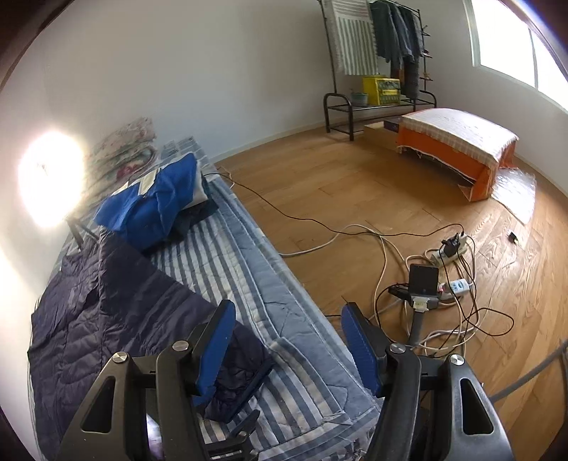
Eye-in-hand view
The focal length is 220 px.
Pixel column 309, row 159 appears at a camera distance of 1.448 m.
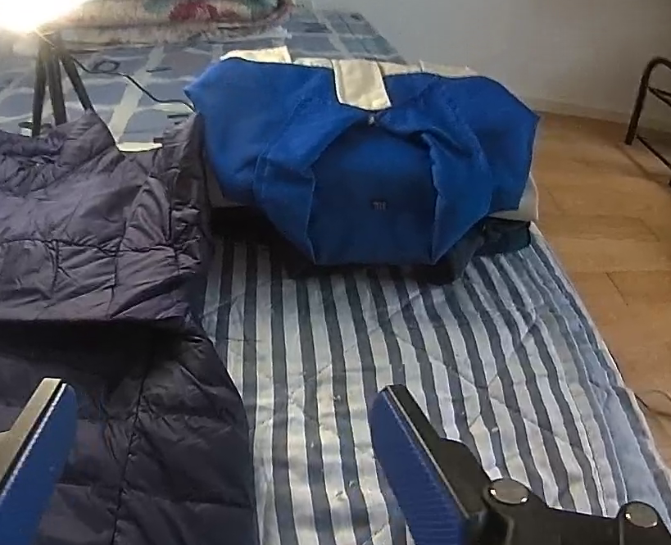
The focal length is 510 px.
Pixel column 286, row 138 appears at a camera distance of 0.430 m.
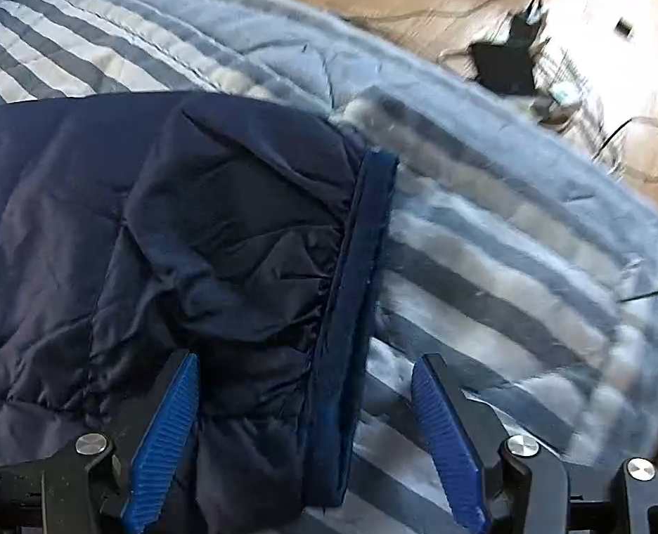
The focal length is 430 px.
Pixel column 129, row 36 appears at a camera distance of 0.200 m.
